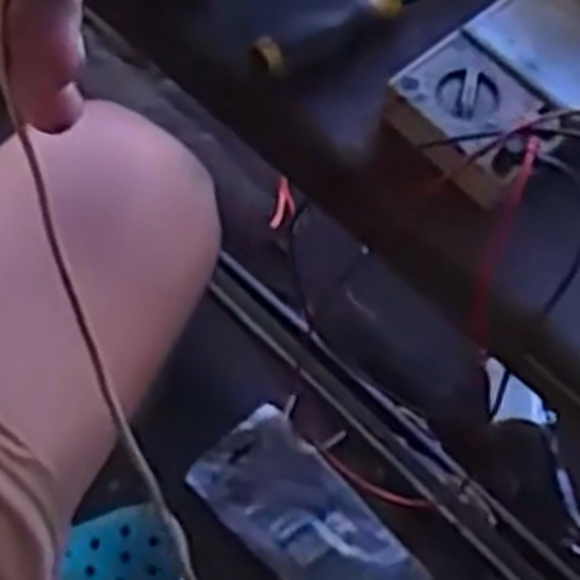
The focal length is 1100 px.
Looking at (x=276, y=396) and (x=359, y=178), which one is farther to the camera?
(x=276, y=396)

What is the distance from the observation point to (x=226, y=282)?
0.964 m

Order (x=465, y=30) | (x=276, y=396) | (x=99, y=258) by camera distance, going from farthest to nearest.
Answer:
1. (x=276, y=396)
2. (x=465, y=30)
3. (x=99, y=258)

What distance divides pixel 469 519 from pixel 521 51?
0.402 metres

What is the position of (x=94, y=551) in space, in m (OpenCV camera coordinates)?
(-0.150, 0.200, 0.846)

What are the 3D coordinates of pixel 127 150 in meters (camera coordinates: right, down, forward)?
(-0.080, -0.069, 0.537)

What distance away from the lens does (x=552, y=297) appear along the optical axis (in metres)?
0.590

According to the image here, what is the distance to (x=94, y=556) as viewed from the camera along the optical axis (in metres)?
0.845

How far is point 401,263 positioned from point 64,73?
41.1 cm

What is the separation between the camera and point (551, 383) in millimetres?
598

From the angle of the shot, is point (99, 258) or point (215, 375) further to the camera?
point (215, 375)

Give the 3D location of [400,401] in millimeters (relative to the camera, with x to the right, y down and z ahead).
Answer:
(95, 97, 971)

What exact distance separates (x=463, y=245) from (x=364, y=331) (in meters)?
0.405

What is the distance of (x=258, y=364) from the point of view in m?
0.979

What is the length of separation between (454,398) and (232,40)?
448 mm

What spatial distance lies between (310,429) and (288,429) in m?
0.019

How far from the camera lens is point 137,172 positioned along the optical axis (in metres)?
0.540

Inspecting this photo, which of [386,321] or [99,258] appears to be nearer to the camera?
[99,258]

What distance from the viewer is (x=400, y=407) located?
95.7cm

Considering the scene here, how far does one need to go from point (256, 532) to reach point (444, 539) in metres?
0.156

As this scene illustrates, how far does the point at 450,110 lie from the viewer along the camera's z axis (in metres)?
0.612

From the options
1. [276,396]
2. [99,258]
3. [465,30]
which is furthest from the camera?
[276,396]

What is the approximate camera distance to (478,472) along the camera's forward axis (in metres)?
0.953
